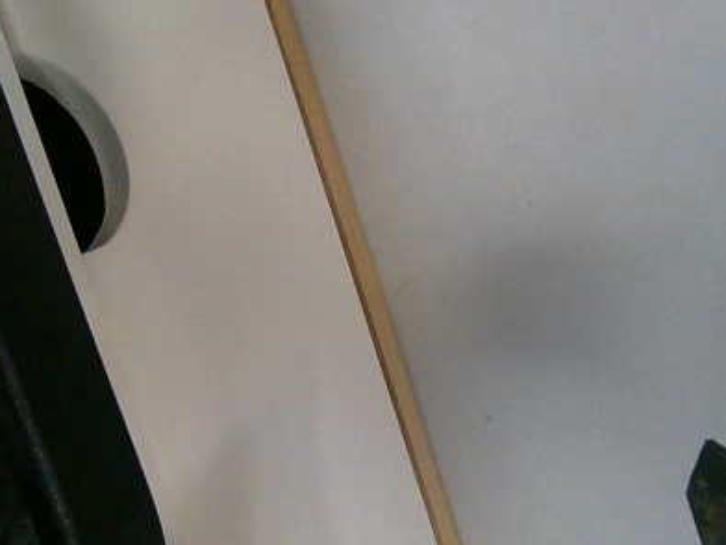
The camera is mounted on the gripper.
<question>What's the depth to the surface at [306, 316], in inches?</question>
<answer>Maybe 7.7 in.</answer>
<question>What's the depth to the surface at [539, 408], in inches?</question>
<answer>Maybe 8.7 in.</answer>
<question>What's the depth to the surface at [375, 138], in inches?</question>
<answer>Maybe 9.0 in.</answer>
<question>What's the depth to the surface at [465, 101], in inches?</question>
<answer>Maybe 8.5 in.</answer>
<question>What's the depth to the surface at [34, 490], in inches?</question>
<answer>Maybe 3.1 in.</answer>
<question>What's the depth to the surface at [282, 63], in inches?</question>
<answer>Maybe 8.6 in.</answer>
